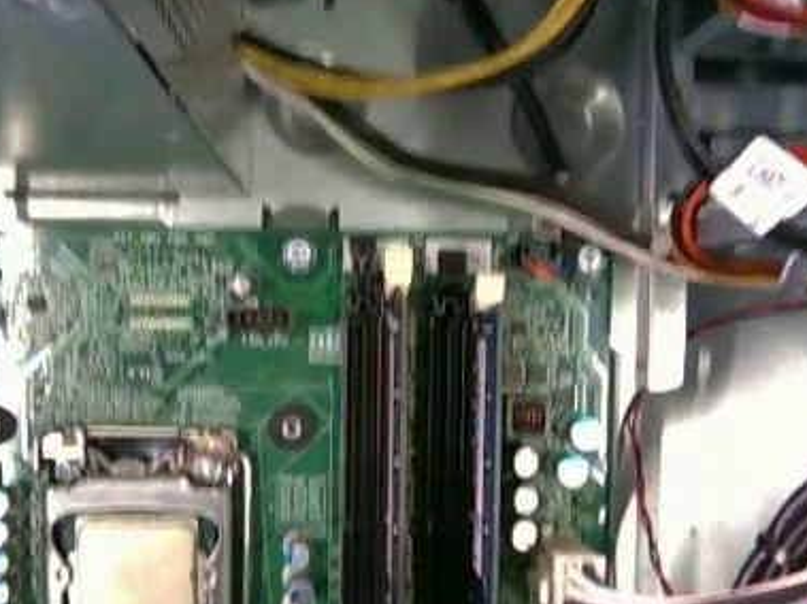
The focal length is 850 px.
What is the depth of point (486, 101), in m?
0.221
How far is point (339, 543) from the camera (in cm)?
21.6
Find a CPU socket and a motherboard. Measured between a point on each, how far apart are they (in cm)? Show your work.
CPU socket: at (139, 509), depth ~ 20.9 cm
Motherboard: at (58, 511), depth ~ 20.7 cm
Gap in the image plane ~ 2.0 cm
Depth gap = 20.9 - 20.7 = 0.2 cm
Straight-line distance = sqrt(gap in the image plane**2 + depth gap**2) = sqrt(2.0**2 + 0.2**2) = 2.0 cm
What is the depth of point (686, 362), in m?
0.230
